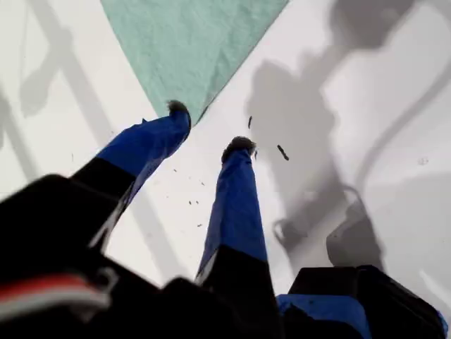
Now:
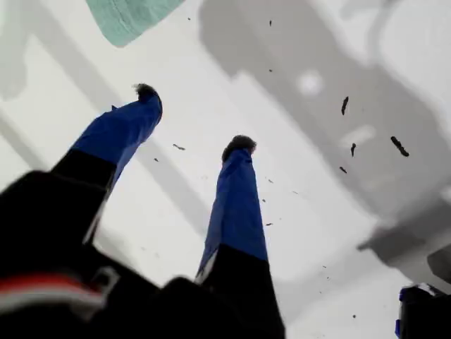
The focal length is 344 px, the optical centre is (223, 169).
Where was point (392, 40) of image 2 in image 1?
[285, 80]
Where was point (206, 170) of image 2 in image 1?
[160, 171]
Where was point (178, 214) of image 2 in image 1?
[130, 214]
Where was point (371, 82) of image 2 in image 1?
[273, 106]
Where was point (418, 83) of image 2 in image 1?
[300, 109]
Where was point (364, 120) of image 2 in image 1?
[270, 133]
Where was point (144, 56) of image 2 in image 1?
[133, 79]
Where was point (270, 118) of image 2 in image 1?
[211, 129]
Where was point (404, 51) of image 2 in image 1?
[292, 88]
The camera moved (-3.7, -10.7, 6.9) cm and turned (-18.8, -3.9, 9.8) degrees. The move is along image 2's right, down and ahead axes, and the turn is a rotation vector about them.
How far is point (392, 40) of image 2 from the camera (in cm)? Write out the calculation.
Match in image 1: (285, 80)
Lens distortion: small
Corrected for the turn = (285, 80) rotated by (18.8, 3.9, -9.8) degrees = (292, -73)
Parallax in y = -73 - 40 = -113 px
Pixels from centre = -73 - 169 = -242 px
Depth = (focal length * move down - pixels from centre * move ahead) / parallax = (344 * (-10.7) - (-242) * 6.9) / (-113) = (-3680.8 - (-1669.8)) / (-113) = -2011 / (-113) = 17.8 cm
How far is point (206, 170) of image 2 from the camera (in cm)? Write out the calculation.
Match in image 1: (160, 171)
Lens distortion: small
Corrected for the turn = (160, 171) rotated by (18.8, 3.9, -9.8) degrees = (173, 65)
Parallax in y = 65 - 170 = -105 px
Pixels from centre = 65 - 169 = -104 px
Depth = (focal length * move down - pixels from centre * move ahead) / parallax = (344 * (-10.7) - (-104) * 6.9) / (-105) = (-3680.8 - (-717.6)) / (-105) = -2963.2 / (-105) = 28.2 cm
